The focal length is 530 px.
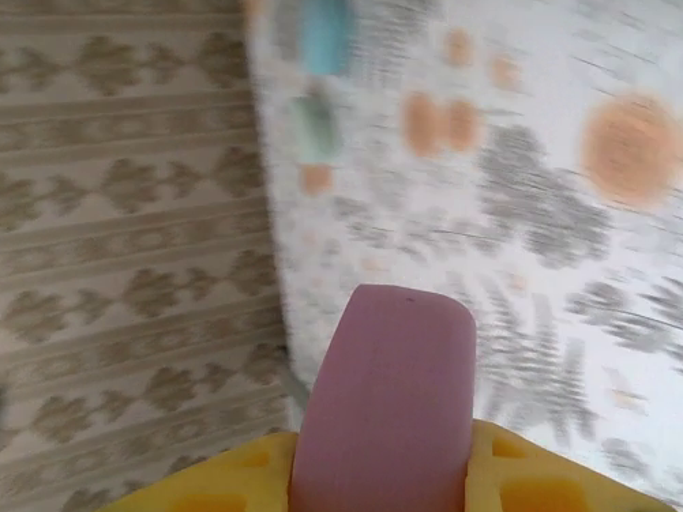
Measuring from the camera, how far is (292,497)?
0.071 meters

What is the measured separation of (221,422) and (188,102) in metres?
0.451

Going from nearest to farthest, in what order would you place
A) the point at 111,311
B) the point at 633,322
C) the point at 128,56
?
1. the point at 633,322
2. the point at 128,56
3. the point at 111,311

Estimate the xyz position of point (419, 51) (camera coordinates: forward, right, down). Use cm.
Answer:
(30.9, 4.6, -12.0)

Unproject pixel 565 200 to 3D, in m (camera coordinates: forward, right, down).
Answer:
(0.230, 0.099, -0.024)

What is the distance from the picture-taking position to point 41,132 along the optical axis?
620 millimetres

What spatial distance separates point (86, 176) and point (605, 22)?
60.8 centimetres

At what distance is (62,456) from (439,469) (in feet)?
2.536

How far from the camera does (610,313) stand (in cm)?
21.9

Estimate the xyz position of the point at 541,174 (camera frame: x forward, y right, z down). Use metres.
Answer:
(0.239, 0.092, -0.037)

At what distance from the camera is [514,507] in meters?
0.070

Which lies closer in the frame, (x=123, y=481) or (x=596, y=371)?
(x=596, y=371)

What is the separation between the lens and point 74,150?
0.637 meters

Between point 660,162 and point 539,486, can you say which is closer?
point 539,486

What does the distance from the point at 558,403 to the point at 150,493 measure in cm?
23.4

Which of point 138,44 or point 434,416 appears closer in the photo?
point 434,416

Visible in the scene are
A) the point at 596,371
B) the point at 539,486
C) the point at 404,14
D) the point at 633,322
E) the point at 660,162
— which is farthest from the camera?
the point at 404,14

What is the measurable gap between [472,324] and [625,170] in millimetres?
143

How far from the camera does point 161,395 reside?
74.2cm

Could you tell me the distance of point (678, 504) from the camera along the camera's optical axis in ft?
0.672

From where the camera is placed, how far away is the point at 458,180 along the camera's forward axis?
29.9 cm

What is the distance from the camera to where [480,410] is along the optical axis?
0.324 metres

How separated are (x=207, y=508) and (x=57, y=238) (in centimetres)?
66.7
